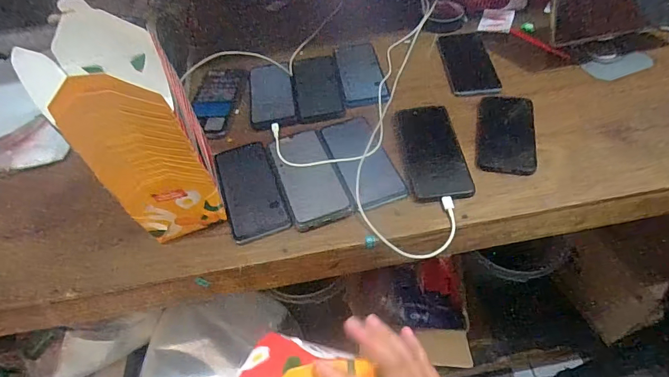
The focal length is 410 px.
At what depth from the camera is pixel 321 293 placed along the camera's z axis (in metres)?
0.841

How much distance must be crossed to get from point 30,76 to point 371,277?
678 mm

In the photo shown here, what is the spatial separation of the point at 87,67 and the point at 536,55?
25.80 inches

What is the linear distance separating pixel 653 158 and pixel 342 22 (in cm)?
52.9

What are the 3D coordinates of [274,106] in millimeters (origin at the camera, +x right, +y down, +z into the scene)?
(-94, -128, 639)

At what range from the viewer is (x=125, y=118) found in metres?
0.361

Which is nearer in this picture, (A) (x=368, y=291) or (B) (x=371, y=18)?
(B) (x=371, y=18)

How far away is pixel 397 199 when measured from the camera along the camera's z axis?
51.7 cm

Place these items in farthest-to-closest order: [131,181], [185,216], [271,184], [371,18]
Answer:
[371,18] → [271,184] → [185,216] → [131,181]

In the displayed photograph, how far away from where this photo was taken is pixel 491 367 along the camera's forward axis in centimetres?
104.8

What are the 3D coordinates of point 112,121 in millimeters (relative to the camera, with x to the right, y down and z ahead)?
(-197, -59, 360)

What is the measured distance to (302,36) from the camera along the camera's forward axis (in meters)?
0.747

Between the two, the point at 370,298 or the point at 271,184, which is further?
the point at 370,298

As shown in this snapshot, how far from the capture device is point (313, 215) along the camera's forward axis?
51.1cm

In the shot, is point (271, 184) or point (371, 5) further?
point (371, 5)

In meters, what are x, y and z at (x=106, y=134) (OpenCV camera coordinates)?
(-0.208, -0.049, 0.370)

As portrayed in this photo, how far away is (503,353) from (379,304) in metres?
0.437

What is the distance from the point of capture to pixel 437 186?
1.725 feet

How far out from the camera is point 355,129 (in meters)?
0.592

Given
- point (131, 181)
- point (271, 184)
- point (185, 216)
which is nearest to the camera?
point (131, 181)

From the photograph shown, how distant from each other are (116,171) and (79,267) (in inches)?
16.04

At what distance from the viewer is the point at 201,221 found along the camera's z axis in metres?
0.498

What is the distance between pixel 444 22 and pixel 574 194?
409mm
